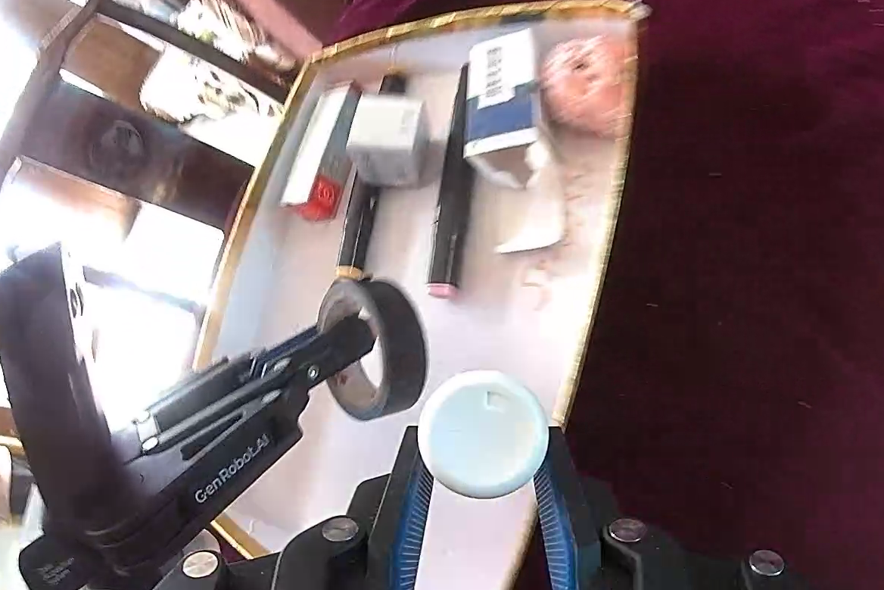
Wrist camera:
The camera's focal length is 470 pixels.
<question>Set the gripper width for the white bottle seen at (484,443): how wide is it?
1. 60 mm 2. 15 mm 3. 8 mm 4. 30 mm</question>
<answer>4</answer>
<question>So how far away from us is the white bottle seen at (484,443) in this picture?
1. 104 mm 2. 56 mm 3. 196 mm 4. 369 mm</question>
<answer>1</answer>
